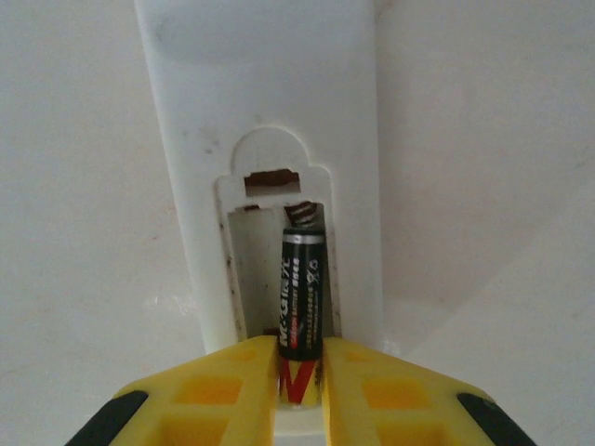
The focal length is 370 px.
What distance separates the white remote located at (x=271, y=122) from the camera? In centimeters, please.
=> 7.7
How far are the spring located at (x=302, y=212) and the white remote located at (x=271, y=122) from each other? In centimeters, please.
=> 2.1
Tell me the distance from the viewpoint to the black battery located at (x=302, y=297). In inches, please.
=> 3.2
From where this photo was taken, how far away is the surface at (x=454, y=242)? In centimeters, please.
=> 9.8
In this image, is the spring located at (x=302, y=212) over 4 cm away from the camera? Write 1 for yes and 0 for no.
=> 1
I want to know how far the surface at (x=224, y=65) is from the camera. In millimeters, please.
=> 76
